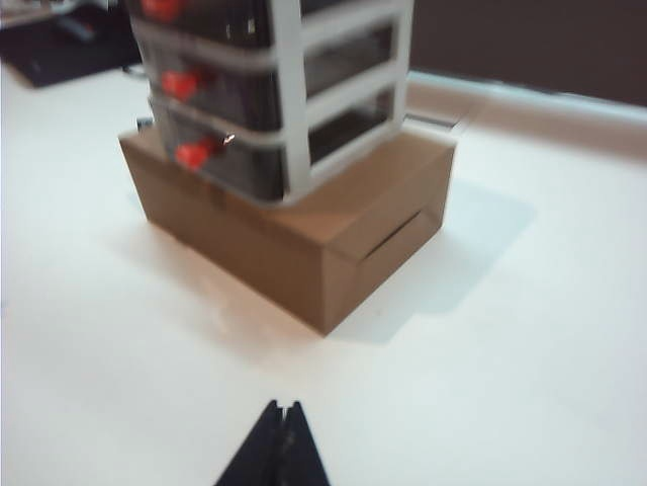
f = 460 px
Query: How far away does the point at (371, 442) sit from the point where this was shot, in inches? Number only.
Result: 11.0
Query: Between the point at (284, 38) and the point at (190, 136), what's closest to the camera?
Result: point at (284, 38)
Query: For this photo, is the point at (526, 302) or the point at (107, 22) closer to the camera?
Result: point at (526, 302)
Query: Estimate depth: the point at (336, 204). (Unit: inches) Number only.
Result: 12.6
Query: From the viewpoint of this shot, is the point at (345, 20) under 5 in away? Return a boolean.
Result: False
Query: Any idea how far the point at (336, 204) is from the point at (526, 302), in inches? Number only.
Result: 6.9
